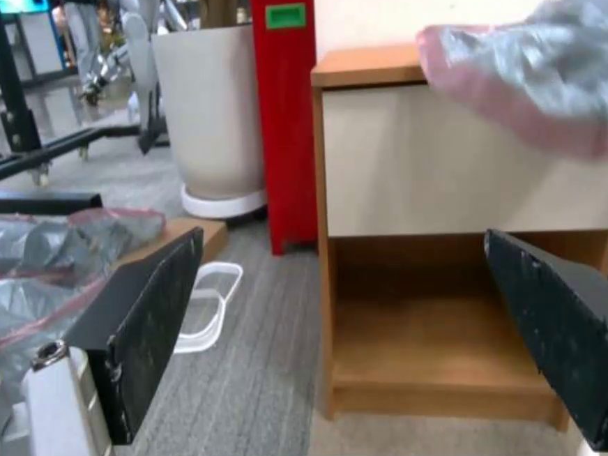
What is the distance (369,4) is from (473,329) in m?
0.509

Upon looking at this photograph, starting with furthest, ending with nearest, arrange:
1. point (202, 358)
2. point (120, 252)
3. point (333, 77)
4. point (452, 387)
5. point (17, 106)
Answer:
1. point (17, 106)
2. point (120, 252)
3. point (202, 358)
4. point (452, 387)
5. point (333, 77)

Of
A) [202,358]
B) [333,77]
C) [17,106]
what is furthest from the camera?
[17,106]

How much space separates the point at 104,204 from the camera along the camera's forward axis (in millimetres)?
1513

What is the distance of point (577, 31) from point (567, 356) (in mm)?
374

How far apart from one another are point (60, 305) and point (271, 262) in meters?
0.508

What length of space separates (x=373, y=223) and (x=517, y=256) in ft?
1.162

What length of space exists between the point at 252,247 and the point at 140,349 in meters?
1.017

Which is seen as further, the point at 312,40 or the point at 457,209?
the point at 312,40

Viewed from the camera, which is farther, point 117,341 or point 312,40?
point 312,40

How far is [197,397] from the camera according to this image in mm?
656

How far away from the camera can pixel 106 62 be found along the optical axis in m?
2.131

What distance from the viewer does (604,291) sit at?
8.2 centimetres

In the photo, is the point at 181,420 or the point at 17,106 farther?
the point at 17,106

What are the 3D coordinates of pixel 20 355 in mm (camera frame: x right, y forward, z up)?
(-517, 631, -175)

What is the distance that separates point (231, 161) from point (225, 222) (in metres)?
0.204

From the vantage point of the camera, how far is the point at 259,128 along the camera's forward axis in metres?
1.090

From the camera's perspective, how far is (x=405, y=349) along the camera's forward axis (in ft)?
1.993

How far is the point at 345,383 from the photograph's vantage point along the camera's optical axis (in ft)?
1.858

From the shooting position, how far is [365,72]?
386mm

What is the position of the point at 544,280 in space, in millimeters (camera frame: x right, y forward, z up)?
(65, 90, -11)

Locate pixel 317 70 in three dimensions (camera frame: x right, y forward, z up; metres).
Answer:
(0.017, 0.417, 0.145)

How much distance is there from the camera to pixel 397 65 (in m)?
0.387
